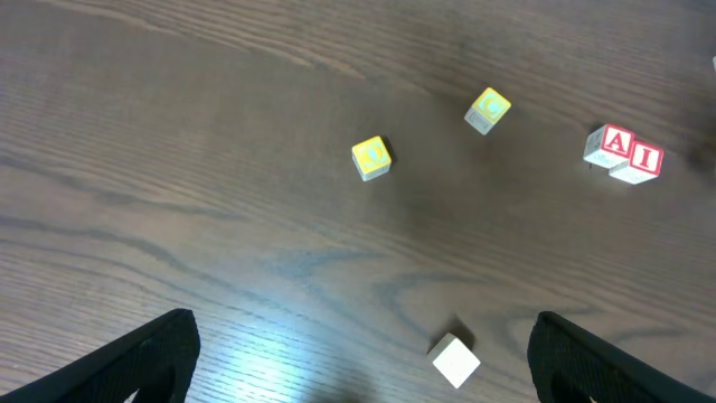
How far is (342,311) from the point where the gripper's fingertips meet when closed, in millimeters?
262

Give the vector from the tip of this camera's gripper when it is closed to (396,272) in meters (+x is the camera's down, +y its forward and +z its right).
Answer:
(0.035, 0.260, 0.035)

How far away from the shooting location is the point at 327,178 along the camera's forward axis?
1.228ft

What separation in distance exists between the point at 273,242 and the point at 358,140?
13.6 cm

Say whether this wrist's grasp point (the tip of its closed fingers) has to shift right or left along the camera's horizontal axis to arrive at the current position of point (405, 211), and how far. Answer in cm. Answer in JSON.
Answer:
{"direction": "right", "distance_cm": 4.6}

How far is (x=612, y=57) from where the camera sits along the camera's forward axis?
1.339 feet

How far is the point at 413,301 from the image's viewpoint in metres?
0.350

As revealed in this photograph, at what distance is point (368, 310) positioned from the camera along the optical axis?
34.7 centimetres

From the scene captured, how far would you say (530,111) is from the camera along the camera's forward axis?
393mm

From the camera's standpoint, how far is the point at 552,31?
16.31 inches

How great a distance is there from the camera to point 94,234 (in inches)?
14.12

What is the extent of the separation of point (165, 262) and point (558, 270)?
388mm

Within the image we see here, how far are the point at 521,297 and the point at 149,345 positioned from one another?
348 millimetres

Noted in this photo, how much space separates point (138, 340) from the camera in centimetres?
7.3

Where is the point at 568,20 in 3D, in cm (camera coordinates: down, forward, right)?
(-21.0, 41.8, 24.1)

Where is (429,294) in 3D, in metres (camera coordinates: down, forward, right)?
(0.090, 0.351, 0.065)

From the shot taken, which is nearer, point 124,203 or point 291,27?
point 124,203

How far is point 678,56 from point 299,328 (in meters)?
0.512

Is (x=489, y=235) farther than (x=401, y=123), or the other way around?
(x=401, y=123)

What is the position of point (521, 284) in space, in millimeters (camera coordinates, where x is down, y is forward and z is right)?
(81, 354, 157)

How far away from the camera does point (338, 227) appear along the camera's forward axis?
0.364 metres

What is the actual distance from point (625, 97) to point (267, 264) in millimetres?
424

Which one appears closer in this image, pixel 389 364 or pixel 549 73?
pixel 389 364

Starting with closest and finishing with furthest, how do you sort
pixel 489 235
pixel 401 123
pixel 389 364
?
pixel 389 364 < pixel 489 235 < pixel 401 123

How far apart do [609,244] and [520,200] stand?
0.098 metres

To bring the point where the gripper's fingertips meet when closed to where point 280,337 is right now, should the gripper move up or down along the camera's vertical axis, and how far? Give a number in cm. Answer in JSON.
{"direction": "down", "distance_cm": 9.4}

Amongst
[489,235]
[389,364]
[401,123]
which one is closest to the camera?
[389,364]
